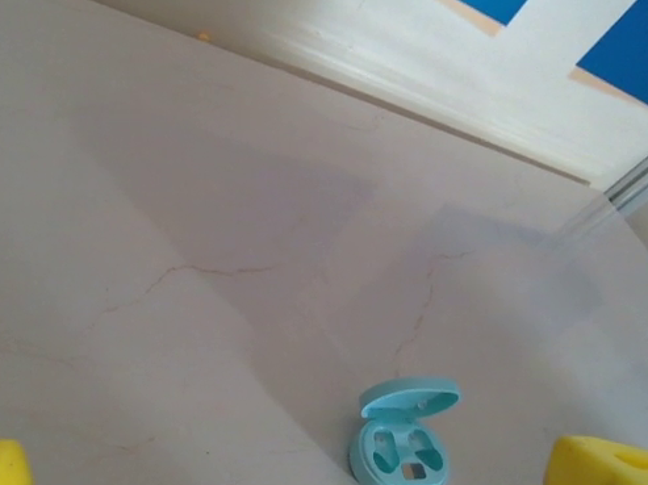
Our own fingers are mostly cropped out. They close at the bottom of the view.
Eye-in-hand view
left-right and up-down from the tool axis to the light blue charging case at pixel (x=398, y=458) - 2.4in right, 5.3in down.
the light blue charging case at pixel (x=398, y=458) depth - 10.7in.
